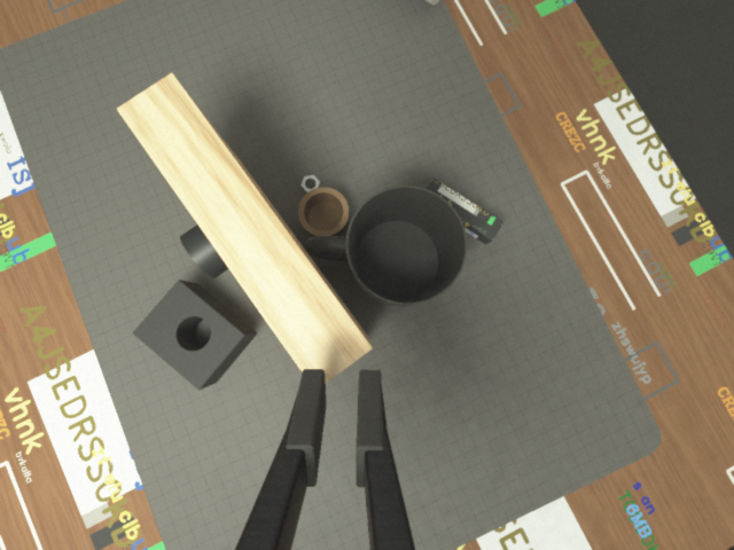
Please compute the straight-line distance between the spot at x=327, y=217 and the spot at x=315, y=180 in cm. Approximately 3 cm
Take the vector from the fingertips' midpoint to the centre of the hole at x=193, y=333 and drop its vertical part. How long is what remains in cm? Approximately 11 cm
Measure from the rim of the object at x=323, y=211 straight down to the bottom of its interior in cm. Approximately 2 cm
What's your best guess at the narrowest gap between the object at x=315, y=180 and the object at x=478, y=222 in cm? Approximately 8 cm
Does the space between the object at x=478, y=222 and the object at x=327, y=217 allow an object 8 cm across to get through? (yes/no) No
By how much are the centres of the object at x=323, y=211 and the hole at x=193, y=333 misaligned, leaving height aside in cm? Approximately 12 cm
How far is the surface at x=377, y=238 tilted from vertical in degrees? Approximately 90 degrees
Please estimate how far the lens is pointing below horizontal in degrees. Approximately 83 degrees
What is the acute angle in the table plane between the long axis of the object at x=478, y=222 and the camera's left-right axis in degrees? Approximately 34 degrees
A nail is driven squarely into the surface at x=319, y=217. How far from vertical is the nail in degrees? Approximately 0 degrees
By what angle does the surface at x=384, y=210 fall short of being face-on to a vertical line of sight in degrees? Approximately 87 degrees
